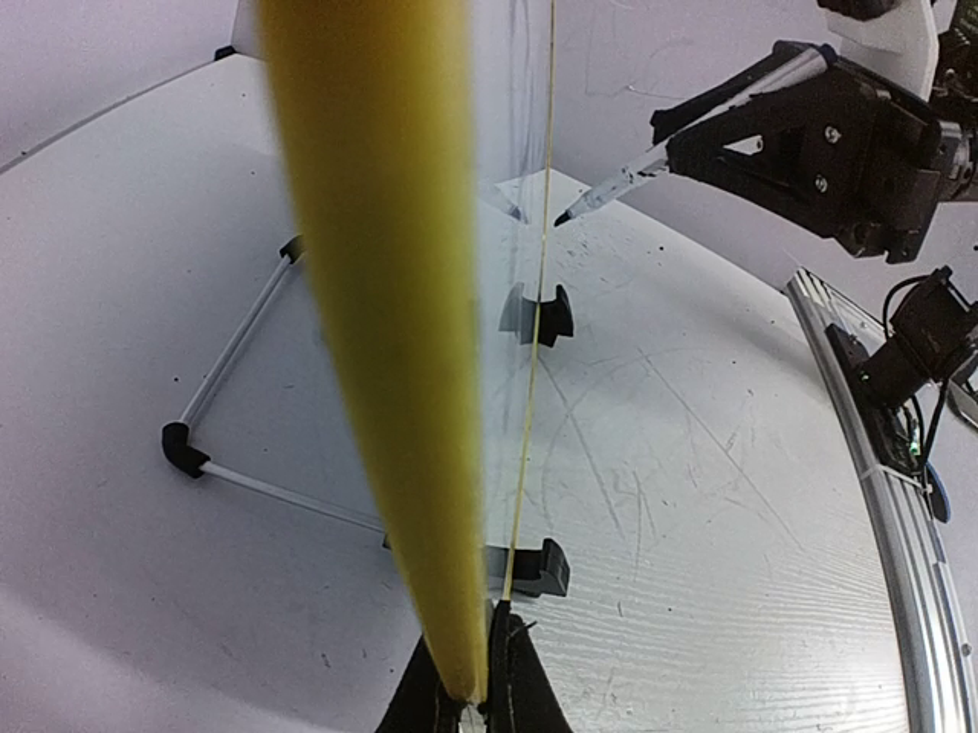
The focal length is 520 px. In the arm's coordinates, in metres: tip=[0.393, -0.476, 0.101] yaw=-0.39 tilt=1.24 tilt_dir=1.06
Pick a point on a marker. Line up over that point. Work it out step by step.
Marker: pixel (810, 61)
Where the gripper would land: (385, 681)
Gap right in the picture ≈ 0.091 m
Gap up in the picture ≈ 0.150 m
Picture right, in the arm's axes = (cos(yaw), sin(yaw)) = (cos(-0.39), sin(-0.39)) = (0.925, -0.380)
Picture up, in the arm's axes = (-sin(yaw), cos(yaw)) = (0.380, 0.925)
Move = gap right * picture right + gap up * picture up = 0.091 * (0.925, -0.380) + 0.150 * (0.380, 0.925) = (0.141, 0.104) m
New position = tip + move = (0.393, -0.476) + (0.141, 0.104) = (0.534, -0.372) m
Length of the move = sqrt(0.141^2 + 0.104^2) = 0.175 m
Lined up to begin with (within 0.02 m)? 0.175 >= 0.02, so no
